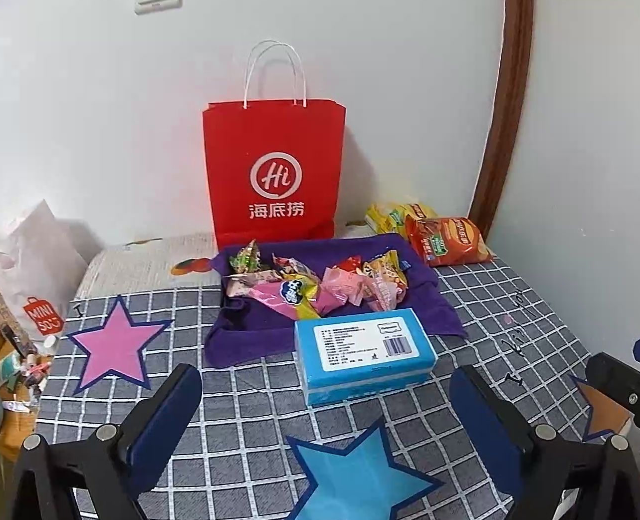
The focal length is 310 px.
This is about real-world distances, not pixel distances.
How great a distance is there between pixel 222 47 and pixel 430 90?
0.446 meters

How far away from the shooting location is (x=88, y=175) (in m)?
0.475

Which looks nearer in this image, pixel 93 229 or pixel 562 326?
pixel 562 326

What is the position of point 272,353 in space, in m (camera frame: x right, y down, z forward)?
(-0.062, 0.121, 0.382)

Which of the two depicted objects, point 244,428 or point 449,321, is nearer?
point 244,428

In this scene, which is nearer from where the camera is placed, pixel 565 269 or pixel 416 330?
pixel 416 330

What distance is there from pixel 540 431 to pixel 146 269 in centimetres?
59.5

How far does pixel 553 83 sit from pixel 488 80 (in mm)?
176

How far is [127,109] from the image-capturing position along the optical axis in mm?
437

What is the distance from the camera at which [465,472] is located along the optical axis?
0.251 m

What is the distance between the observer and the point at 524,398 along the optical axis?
1.052 feet

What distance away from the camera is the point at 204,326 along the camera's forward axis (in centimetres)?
41.1

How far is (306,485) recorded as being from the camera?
24.2 centimetres

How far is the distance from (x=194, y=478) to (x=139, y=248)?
0.478 m

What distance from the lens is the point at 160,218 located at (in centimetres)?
58.2

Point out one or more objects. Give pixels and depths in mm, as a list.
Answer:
- checked cloth (240, 422): 299 mm

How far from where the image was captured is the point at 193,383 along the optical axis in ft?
0.319

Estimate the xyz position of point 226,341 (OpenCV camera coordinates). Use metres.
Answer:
(-0.118, 0.100, 0.362)
